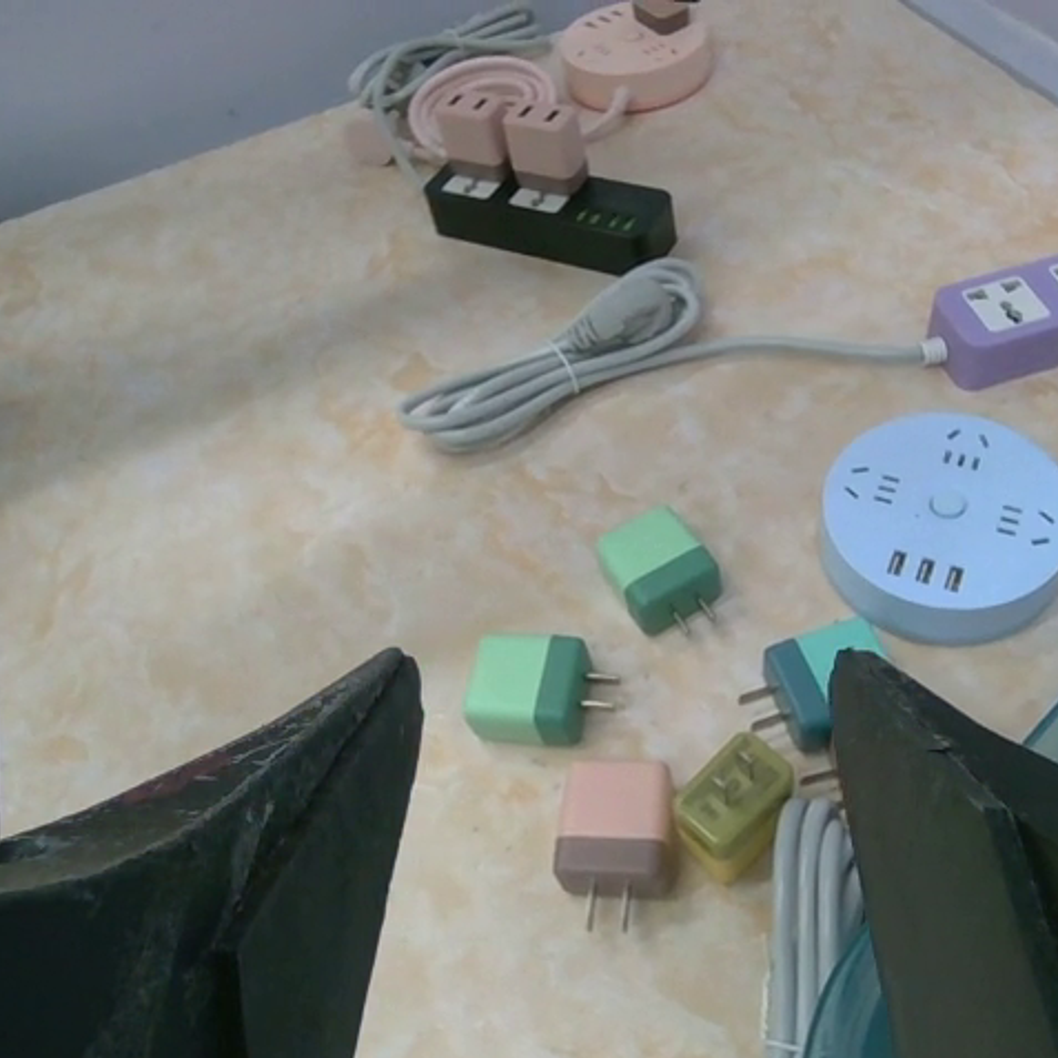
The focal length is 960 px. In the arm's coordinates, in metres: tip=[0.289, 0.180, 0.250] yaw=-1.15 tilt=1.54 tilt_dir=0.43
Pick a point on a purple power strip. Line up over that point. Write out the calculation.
Purple power strip: at (1025, 320)
Where the gripper would land: (692, 1015)
Gap right in the image ≈ 0.175 m
Gap up in the image ≈ 0.305 m
Image right, in the arm's axes = (cos(yaw), sin(yaw)) = (cos(-1.15), sin(-1.15)) = (0.408, -0.913)
Image up, in the arm's axes = (-sin(yaw), cos(yaw)) = (0.913, 0.408)
Move = gap right · image right + gap up · image up = 0.175 · (0.408, -0.913) + 0.305 · (0.913, 0.408) = (0.350, -0.035) m
Goal = tip + move = (0.289, 0.180) + (0.350, -0.035) = (0.639, 0.145) m
Distance to move = √(0.350² + (-0.035)²) = 0.352 m
Lined up to begin with (within 0.02 m)? 0.352 ≥ 0.02, so no
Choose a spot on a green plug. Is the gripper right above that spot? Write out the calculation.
Green plug: at (653, 555)
Where the gripper would land: (692, 1015)
Gap right in the image ≈ -0.012 m
Gap up in the image ≈ 0.179 m
Image right, in the arm's axes = (cos(yaw), sin(yaw)) = (cos(-1.15), sin(-1.15)) = (0.408, -0.913)
Image up, in the arm's axes = (-sin(yaw), cos(yaw)) = (0.913, 0.408)
Move = gap right · image right + gap up · image up = -0.012 · (0.408, -0.913) + 0.179 · (0.913, 0.408) = (0.159, 0.084) m
Goal = tip + move = (0.289, 0.180) + (0.159, 0.084) = (0.448, 0.264) m
Distance to move = √(0.159² + 0.084²) = 0.180 m
Lined up (within 0.02 m)? 0.180 ≥ 0.02, so no
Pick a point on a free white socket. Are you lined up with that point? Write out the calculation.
Free white socket: at (948, 500)
Where the gripper would land: (692, 1015)
Gap right in the image ≈ 0.117 m
Gap up in the image ≈ 0.196 m
Image right, in the arm's axes = (cos(yaw), sin(yaw)) = (cos(-1.15), sin(-1.15)) = (0.408, -0.913)
Image up, in the arm's axes = (-sin(yaw), cos(yaw)) = (0.913, 0.408)
Move = gap right · image right + gap up · image up = 0.117 · (0.408, -0.913) + 0.196 · (0.913, 0.408) = (0.227, -0.027) m
Goal = tip + move = (0.289, 0.180) + (0.227, -0.027) = (0.516, 0.153) m
Distance to move = √(0.227² + (-0.027)²) = 0.229 m
Lined up (within 0.02 m)? 0.229 ≥ 0.02, so no
